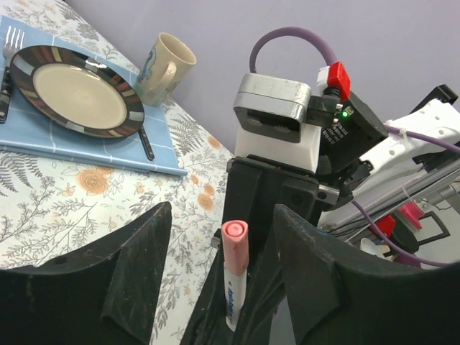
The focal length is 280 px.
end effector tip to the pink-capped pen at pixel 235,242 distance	0.026 m
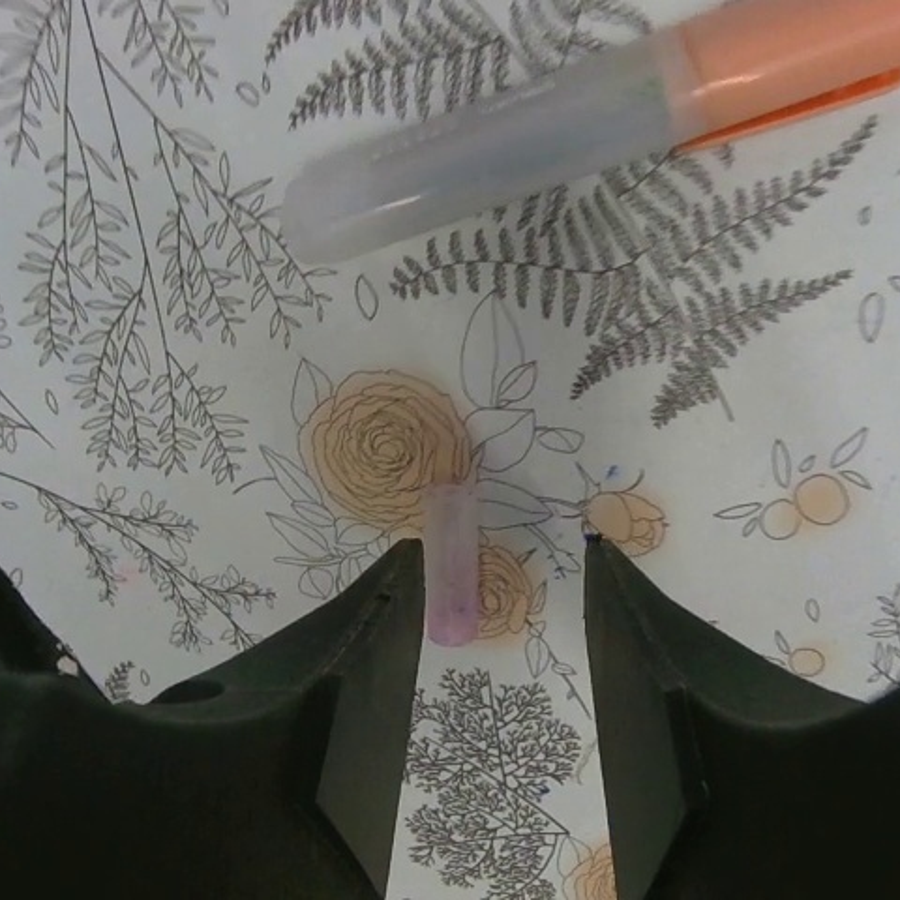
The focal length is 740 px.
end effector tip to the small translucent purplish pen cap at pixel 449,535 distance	0.027 m
